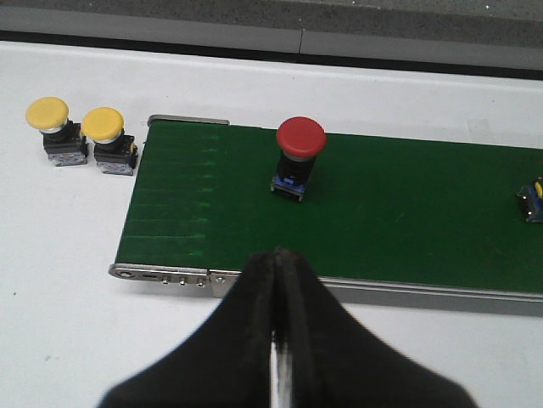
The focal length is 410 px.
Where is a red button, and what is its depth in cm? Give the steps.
Pixel: (300, 136)
Opposite edges: (285, 121), (318, 154)
Span in pixels = sqrt((318 - 285)**2 + (154 - 121)**2) = 47 px
Real span ~ 3.7 cm
Distance = focal length * real span / span in pixels = 410 * 3.7 / 47 = 32.3 cm
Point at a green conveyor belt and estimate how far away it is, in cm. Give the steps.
Pixel: (394, 210)
Opposite edges: (134, 190), (523, 220)
Span in pixels = sqrt((523 - 134)**2 + (220 - 190)**2) = 390 px
Real span ~ 35.7 cm
Distance = focal length * real span / span in pixels = 410 * 35.7 / 390 = 37.5 cm
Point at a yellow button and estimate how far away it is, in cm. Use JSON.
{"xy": [47, 112], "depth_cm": 39.9}
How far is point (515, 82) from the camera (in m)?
0.57
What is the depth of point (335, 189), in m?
0.39
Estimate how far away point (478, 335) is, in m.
0.40
